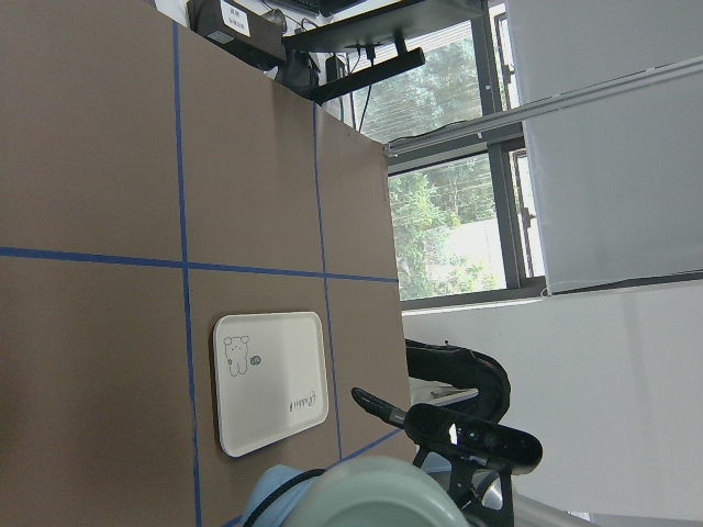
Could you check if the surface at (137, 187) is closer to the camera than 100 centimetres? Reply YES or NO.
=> YES
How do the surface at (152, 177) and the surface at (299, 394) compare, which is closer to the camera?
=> the surface at (152, 177)
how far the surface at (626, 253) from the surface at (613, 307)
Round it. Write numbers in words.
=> thirty centimetres
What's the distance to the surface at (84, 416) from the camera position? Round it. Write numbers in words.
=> sixty-one centimetres
